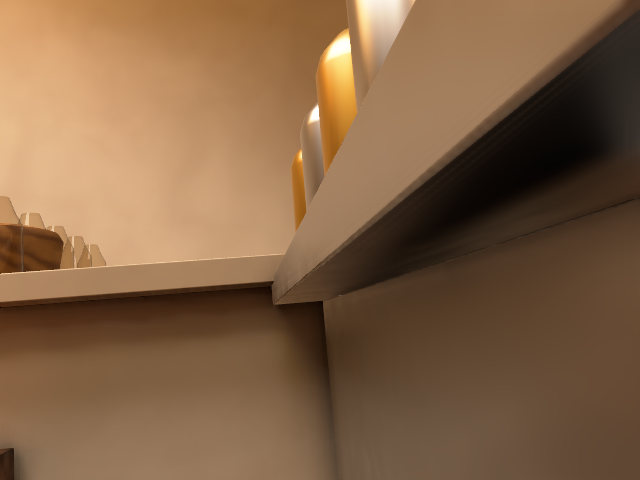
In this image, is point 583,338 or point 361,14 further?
point 361,14

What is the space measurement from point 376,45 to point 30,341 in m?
0.73

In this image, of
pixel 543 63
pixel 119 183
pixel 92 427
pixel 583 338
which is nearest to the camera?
pixel 543 63

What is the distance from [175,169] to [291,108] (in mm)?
562

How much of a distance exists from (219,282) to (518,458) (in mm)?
596

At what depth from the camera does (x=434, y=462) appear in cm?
39.6

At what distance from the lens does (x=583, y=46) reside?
0.225 ft

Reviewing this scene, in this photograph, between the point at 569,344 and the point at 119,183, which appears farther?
the point at 119,183

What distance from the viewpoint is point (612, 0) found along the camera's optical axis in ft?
0.20

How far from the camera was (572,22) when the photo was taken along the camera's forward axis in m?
0.07

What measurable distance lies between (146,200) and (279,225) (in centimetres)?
55.4

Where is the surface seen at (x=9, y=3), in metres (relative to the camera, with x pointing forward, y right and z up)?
(2.394, -1.302, 0.992)

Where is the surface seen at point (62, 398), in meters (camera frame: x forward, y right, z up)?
(0.849, -0.383, -0.236)

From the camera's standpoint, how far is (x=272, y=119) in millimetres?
2462

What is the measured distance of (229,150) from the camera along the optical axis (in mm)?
2418

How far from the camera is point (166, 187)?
236.2cm

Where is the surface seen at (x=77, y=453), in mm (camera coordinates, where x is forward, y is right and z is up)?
(840, -357, -314)

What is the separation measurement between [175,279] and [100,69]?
1.91 metres

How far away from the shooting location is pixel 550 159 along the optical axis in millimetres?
121

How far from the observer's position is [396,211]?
0.17m

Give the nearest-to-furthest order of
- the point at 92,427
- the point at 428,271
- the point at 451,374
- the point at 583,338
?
the point at 583,338
the point at 451,374
the point at 428,271
the point at 92,427

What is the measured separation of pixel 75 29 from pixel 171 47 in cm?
40.2

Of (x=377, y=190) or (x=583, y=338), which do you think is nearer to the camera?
(x=377, y=190)
